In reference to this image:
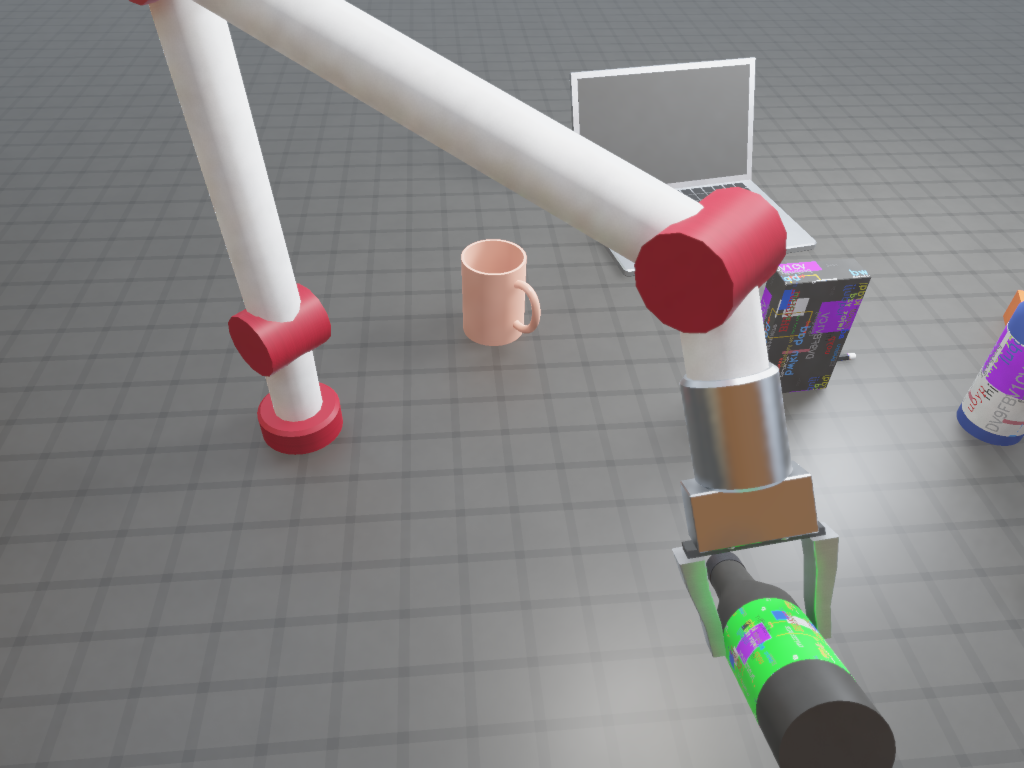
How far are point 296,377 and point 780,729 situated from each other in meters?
0.534

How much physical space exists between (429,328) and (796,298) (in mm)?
437

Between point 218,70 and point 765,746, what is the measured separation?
0.663 meters

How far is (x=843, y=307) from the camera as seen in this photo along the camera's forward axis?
0.812 m

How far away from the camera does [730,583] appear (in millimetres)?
558

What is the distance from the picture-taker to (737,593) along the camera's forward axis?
0.519 m

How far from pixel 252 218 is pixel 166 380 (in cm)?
33.2

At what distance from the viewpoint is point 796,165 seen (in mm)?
1325

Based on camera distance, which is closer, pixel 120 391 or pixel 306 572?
pixel 306 572

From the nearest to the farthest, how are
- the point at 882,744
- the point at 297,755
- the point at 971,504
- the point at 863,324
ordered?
1. the point at 882,744
2. the point at 297,755
3. the point at 971,504
4. the point at 863,324

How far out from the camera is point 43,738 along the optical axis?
0.581 m

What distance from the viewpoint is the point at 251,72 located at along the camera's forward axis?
1.588 metres

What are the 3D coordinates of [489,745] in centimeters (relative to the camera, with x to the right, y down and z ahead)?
(-1.7, 27.8, 58.4)

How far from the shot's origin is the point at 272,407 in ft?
2.634

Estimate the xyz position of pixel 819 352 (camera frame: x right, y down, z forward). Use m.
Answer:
(0.345, -0.035, 0.852)

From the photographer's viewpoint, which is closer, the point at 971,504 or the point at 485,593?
the point at 485,593

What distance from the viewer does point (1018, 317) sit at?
763mm
